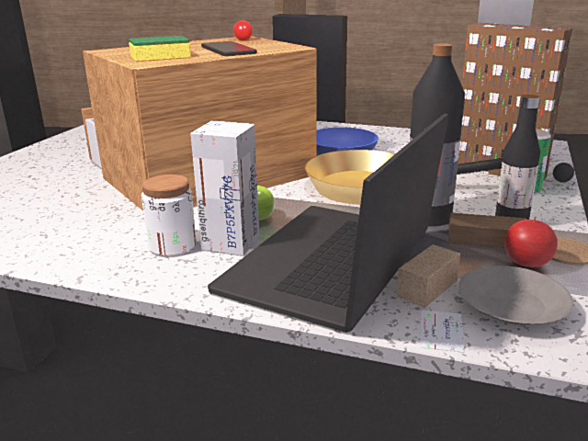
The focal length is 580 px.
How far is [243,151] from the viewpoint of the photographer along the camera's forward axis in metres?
0.902

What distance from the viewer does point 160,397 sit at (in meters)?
1.670

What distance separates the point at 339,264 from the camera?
89.5 cm

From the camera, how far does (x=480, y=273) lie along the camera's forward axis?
0.854m

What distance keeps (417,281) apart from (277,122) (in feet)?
1.740

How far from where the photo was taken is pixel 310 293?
2.686ft

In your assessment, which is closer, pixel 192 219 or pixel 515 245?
pixel 515 245

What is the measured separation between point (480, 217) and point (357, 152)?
0.400 metres

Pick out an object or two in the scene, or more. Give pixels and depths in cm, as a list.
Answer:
- plate (515, 295): 82.4 cm
- laptop (325, 243): 95.9 cm
- coaster (574, 252): 93.5 cm
- bowl (344, 140): 147.7 cm

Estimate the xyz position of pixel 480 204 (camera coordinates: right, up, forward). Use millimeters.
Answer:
(367, 32, 1137)

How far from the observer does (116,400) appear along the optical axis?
1664 mm

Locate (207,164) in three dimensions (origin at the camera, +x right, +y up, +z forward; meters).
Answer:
(-0.134, 0.086, 0.906)

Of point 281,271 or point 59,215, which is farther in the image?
point 59,215

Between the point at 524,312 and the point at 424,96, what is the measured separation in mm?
389

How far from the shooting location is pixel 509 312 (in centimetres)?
78.4

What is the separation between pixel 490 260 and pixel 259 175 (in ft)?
1.663

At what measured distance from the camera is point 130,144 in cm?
109.6

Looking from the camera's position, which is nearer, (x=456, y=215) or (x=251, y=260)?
(x=251, y=260)
